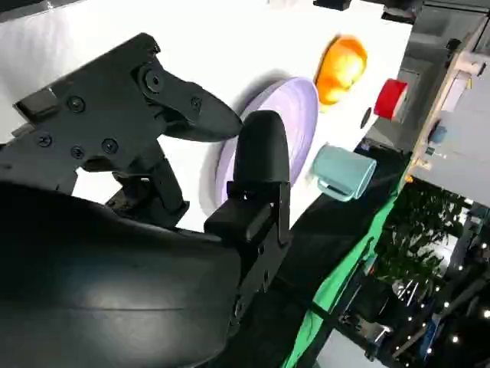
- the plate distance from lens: 392 mm.
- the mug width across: 110 mm.
